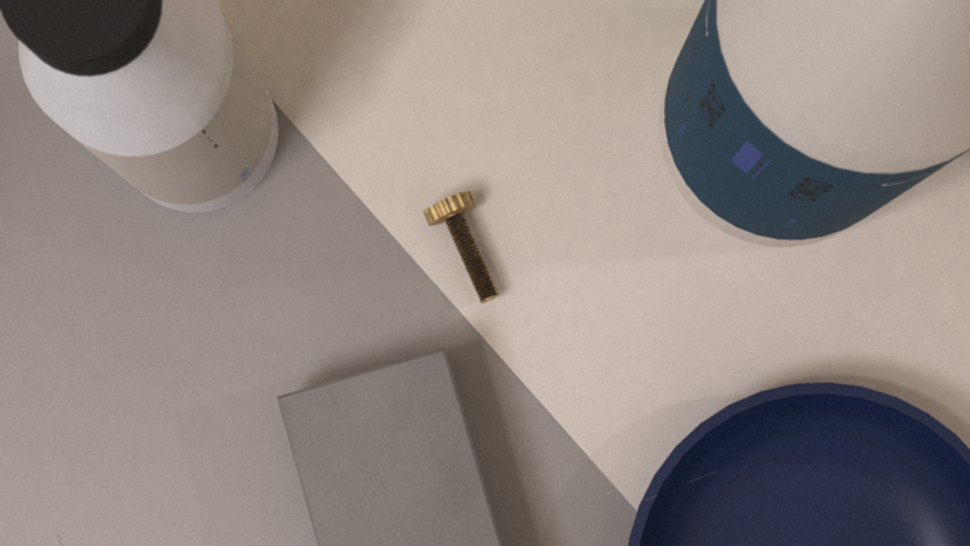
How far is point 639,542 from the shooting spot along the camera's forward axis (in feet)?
1.430

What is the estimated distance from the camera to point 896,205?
46.8 centimetres

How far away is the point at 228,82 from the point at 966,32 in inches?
6.57

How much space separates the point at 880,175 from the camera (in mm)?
352

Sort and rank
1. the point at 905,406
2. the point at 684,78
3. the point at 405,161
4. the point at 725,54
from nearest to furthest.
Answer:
the point at 725,54 < the point at 684,78 < the point at 905,406 < the point at 405,161

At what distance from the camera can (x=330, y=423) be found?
43.3cm

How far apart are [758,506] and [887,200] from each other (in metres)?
0.099

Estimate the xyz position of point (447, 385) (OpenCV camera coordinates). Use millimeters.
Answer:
(-10, 29, 434)

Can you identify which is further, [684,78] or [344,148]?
[344,148]

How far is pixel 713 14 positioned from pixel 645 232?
11.7cm

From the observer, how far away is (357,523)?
430 millimetres

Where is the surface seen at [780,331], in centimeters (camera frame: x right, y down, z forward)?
(8.2, 1.6, 46.3)

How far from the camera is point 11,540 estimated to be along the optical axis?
1.499 feet

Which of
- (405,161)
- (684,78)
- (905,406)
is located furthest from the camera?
(405,161)

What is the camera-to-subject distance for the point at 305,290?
1.526 ft

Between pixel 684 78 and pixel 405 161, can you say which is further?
pixel 405 161

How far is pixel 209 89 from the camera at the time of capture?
0.369 metres

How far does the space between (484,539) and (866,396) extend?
0.353 ft

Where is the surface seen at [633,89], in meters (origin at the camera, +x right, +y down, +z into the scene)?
(0.042, -0.052, 0.471)

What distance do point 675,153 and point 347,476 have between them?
4.81 inches

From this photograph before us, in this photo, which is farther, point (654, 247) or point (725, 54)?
point (654, 247)

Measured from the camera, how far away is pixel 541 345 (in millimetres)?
463

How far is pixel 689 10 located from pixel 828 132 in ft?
0.499
